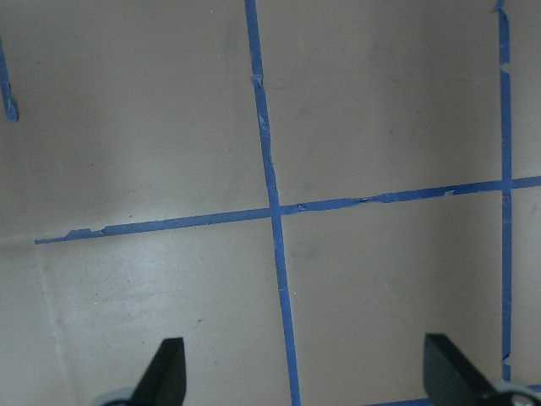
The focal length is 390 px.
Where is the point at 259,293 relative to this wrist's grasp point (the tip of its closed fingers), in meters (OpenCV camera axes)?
(-0.027, 0.039, 0.255)

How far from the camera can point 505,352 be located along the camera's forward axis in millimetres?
430

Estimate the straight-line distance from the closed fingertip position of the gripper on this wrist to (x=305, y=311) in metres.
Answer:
0.27

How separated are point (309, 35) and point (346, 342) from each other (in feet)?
1.05

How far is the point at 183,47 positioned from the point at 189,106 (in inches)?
2.13

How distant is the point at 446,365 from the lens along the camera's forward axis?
0.13 m

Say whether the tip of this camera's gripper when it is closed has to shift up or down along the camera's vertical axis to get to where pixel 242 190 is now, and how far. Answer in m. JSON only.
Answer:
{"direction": "up", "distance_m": 0.070}

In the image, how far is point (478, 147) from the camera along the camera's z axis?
39.1 centimetres

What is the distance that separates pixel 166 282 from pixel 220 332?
80 millimetres

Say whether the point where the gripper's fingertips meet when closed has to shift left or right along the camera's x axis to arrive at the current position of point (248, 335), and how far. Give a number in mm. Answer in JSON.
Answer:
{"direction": "left", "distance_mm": 40}

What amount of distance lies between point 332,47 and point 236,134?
0.405ft

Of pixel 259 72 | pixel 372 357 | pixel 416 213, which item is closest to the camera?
pixel 259 72

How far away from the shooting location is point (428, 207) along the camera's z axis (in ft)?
1.31

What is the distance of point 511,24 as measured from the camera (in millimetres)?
370

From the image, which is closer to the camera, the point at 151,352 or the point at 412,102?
the point at 412,102

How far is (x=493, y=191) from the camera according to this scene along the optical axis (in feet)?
1.31

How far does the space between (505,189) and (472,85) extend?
11.2 centimetres

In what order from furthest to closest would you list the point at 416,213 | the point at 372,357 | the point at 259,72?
the point at 372,357 → the point at 416,213 → the point at 259,72

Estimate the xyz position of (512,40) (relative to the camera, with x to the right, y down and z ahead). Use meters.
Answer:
(0.228, -0.154, 0.373)

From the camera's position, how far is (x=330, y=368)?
0.43m

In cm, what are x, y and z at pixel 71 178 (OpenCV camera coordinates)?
(-20.4, -2.1, 39.1)

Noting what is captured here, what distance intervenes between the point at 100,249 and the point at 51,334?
0.11 metres

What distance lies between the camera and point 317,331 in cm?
42.3

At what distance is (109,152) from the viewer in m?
0.39

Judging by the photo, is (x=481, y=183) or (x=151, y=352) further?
(x=151, y=352)

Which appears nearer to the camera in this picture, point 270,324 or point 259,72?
point 259,72

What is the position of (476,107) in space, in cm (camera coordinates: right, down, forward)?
(19.8, -9.1, 38.4)
